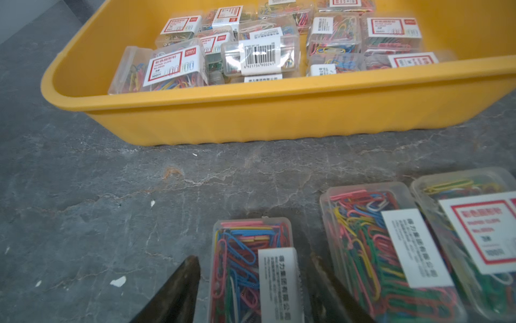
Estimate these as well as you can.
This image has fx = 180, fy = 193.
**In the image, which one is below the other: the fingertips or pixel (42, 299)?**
Pixel (42, 299)

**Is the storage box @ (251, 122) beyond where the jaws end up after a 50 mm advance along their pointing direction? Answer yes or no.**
Yes

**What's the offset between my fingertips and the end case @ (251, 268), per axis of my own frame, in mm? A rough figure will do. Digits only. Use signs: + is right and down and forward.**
-1, 6, 2

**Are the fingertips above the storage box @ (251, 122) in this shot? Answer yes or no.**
No

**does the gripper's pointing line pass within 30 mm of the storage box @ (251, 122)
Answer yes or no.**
No

